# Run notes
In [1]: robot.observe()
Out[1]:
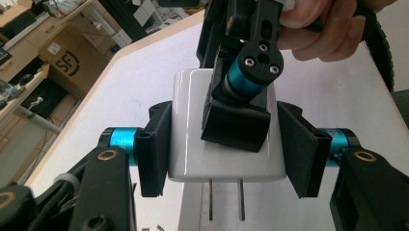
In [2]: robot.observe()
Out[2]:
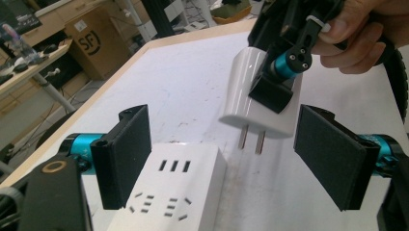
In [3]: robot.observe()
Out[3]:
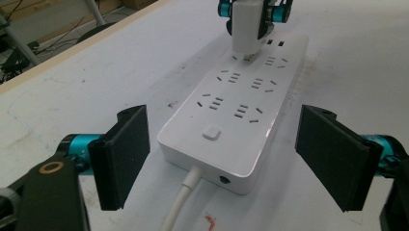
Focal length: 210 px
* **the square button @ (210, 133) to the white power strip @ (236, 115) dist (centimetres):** 3.1
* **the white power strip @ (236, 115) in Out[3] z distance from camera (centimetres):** 18.6
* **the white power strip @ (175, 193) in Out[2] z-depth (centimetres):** 18.9
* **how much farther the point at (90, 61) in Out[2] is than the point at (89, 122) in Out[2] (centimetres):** 183.1
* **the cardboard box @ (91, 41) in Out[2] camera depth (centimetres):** 220.8
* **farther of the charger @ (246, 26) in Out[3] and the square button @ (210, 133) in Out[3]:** charger
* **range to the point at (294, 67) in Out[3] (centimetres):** 22.3
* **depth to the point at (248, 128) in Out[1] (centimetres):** 8.3
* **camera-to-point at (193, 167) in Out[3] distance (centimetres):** 16.9
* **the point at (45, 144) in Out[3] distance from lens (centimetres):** 22.9
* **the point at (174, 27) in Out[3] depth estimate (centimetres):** 39.3
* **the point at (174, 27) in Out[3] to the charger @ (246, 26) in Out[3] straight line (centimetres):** 22.8
